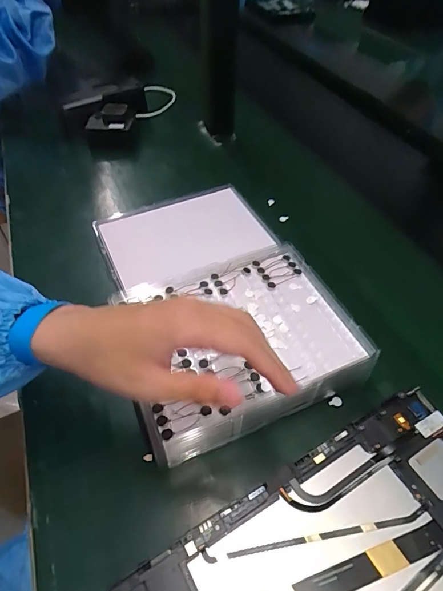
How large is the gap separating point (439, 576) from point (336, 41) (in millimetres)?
1584

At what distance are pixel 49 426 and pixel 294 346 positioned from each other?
245 millimetres

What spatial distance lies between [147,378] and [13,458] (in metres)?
0.673

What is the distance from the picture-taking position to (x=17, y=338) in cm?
26.2

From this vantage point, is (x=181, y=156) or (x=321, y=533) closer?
(x=321, y=533)

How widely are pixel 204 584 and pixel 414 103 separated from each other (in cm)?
167.2

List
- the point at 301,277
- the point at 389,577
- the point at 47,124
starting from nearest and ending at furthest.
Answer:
1. the point at 389,577
2. the point at 301,277
3. the point at 47,124

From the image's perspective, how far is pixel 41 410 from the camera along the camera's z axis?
36.2 centimetres

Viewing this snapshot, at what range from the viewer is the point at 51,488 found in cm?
31.7

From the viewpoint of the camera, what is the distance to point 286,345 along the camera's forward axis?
14.22 inches

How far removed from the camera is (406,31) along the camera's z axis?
4.022ft

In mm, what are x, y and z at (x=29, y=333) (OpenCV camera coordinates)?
(-134, 26, 263)

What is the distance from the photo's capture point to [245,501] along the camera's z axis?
0.762ft

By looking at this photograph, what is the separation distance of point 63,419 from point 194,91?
1.969ft

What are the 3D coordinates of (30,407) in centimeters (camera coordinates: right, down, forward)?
(-18.2, 10.6, 36.0)

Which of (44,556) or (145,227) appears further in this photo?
(145,227)

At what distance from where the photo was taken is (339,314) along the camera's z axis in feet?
1.252

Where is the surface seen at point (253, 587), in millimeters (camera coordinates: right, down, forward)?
(18, 160, 206)

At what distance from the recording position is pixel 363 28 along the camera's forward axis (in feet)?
3.890

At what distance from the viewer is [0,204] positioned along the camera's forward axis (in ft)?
3.529

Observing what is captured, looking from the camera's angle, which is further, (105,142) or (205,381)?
(105,142)

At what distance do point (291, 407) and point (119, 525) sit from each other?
174mm

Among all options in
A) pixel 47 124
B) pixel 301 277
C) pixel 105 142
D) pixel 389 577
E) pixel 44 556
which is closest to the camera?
pixel 389 577
